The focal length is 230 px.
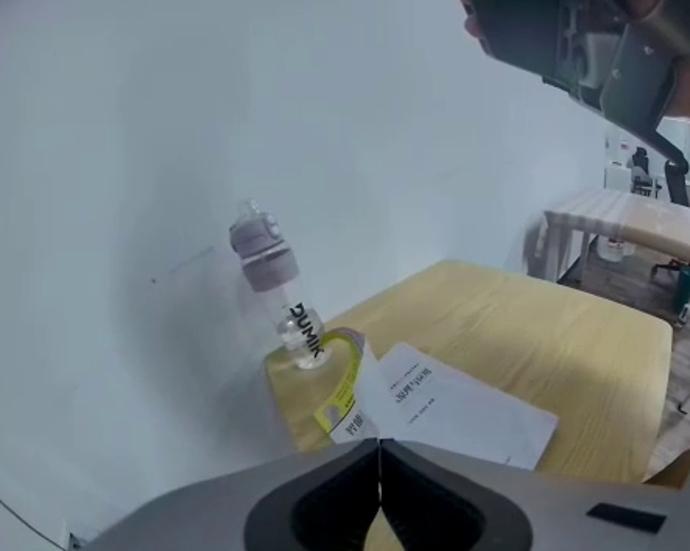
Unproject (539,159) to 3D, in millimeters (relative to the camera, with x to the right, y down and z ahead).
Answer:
(886, -599, 871)

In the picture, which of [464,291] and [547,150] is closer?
[464,291]

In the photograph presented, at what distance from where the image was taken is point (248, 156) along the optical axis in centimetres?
44.2

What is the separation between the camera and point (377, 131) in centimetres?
54.1

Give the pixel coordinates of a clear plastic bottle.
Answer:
[287,326]

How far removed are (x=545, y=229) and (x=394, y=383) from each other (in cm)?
110.1

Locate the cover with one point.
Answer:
(359, 400)

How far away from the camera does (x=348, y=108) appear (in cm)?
49.6

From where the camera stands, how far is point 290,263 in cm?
38.3

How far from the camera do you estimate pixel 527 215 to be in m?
0.91

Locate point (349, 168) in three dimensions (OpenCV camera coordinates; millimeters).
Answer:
(7, -247, 537)

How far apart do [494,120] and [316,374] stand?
3.263ft

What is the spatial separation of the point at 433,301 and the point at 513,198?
2.280 ft

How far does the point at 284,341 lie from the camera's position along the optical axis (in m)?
0.42

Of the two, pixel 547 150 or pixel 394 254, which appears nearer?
pixel 394 254

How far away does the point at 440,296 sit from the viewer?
1.741ft

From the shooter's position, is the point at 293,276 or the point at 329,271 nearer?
the point at 293,276

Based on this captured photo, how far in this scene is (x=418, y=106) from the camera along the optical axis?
22.31 inches

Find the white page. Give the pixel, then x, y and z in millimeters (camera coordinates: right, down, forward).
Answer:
[463,407], at (148, 163, 240)

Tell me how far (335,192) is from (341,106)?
0.20 metres
